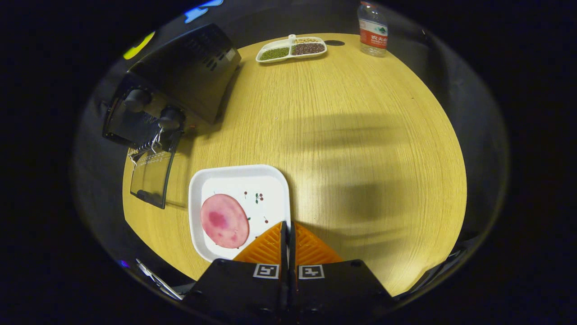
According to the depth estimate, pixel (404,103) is 143 millimeters from the camera.
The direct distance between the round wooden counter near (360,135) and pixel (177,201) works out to 312 millimeters.
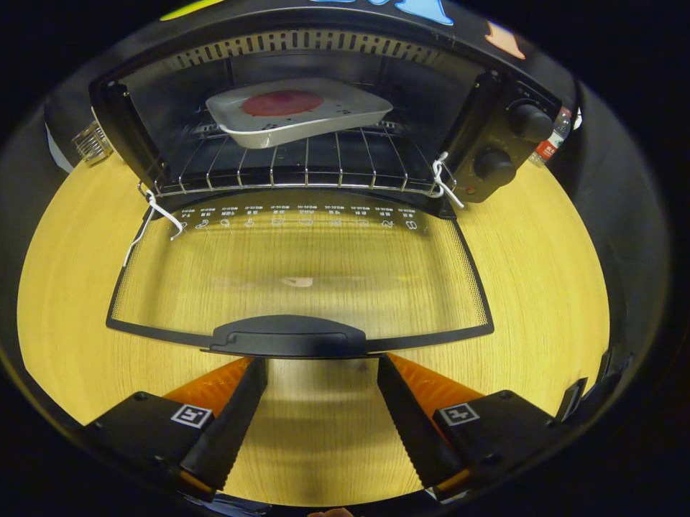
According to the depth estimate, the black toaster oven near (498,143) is 136 millimeters from the camera.
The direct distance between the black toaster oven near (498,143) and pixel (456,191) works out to 76 millimeters.
